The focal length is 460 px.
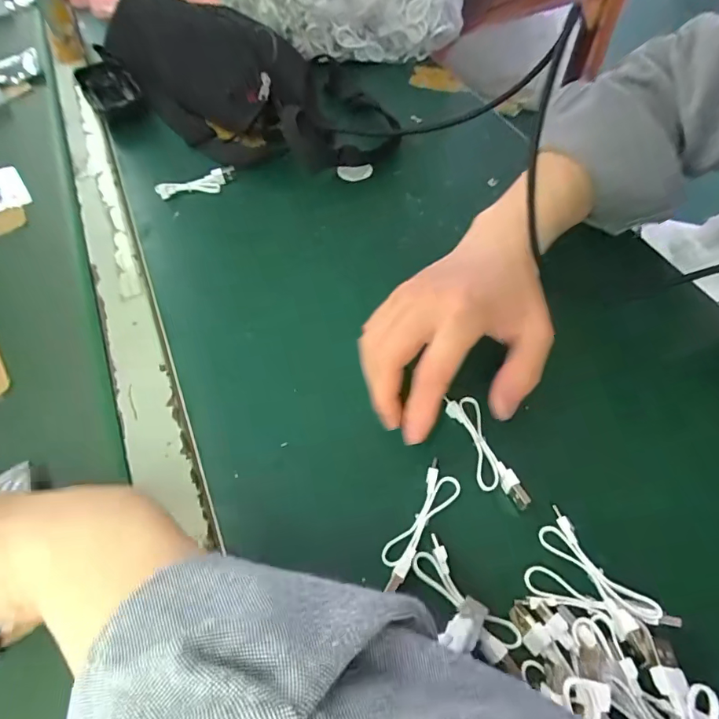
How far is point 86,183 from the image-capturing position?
1.486 feet

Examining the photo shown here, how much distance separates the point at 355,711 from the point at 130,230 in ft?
1.37

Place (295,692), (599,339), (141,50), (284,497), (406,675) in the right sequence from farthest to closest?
(141,50) → (599,339) → (284,497) → (406,675) → (295,692)

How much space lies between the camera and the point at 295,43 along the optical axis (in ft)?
1.73

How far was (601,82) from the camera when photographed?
1.132 ft

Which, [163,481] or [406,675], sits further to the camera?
[163,481]

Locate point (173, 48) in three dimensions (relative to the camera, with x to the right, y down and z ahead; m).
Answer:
(-0.210, -0.351, 0.518)

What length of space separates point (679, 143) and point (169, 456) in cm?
42.7

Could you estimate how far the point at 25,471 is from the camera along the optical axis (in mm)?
284

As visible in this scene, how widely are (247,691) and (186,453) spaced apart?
0.22 m

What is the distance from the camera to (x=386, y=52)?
0.56m

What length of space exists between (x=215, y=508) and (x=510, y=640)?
0.18 meters

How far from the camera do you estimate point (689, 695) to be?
196 millimetres

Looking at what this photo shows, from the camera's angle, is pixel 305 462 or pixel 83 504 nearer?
pixel 83 504

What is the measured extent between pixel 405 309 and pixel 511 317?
62mm

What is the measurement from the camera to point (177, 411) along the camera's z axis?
1.040ft

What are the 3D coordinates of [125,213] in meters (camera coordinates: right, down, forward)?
(-0.217, -0.135, 0.424)

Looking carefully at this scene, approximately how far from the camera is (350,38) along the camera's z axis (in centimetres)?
52.8

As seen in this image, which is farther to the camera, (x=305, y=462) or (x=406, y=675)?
(x=305, y=462)

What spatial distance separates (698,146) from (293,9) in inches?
16.50

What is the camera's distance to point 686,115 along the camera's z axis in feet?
1.06

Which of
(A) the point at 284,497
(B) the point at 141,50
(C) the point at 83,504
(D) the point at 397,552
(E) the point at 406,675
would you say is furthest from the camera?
(B) the point at 141,50

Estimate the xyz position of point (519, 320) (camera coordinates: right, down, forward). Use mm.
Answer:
(95, -23, 273)
